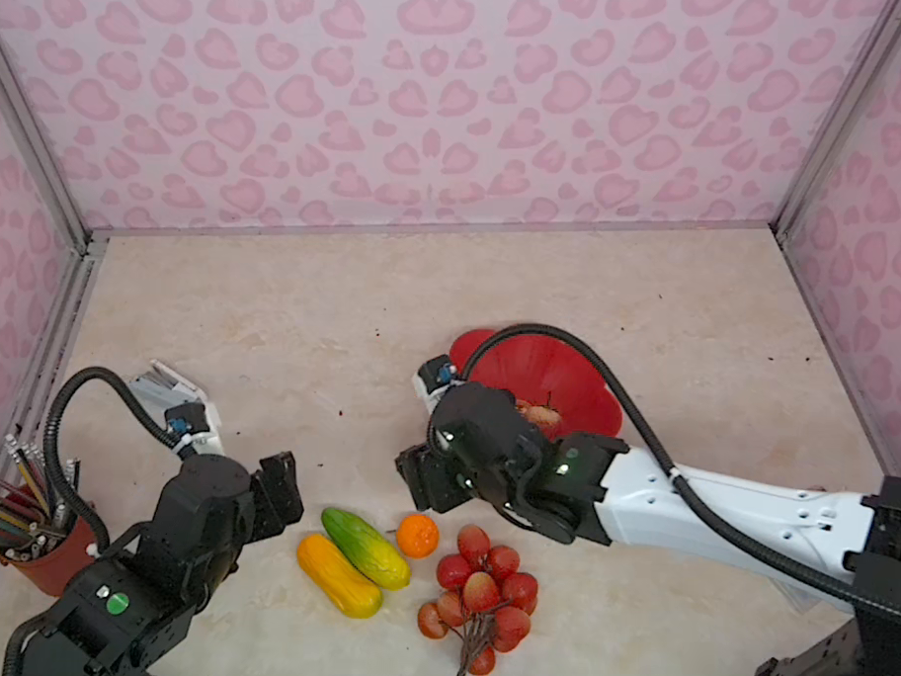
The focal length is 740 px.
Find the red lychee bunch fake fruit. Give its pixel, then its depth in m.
(484, 600), 0.766 m
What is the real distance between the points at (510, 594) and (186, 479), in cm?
39.5
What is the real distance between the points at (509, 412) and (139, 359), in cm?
64.4
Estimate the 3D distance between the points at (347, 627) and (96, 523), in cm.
36.5
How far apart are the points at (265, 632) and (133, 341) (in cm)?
47.4
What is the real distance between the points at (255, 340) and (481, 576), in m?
0.489
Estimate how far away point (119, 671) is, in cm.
52.1
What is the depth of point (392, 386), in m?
1.041
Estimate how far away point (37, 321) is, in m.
1.160
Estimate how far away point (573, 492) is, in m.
0.580
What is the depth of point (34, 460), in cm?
80.7
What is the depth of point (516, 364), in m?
1.049
